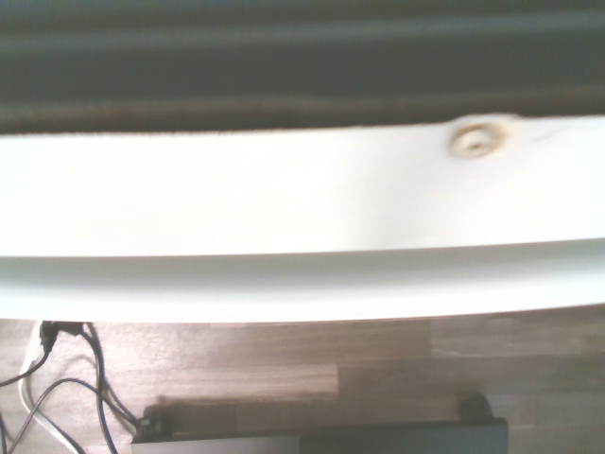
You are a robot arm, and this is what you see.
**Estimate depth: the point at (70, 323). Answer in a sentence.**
The z-distance from the camera to the point at (70, 323) is 89.4 centimeters.

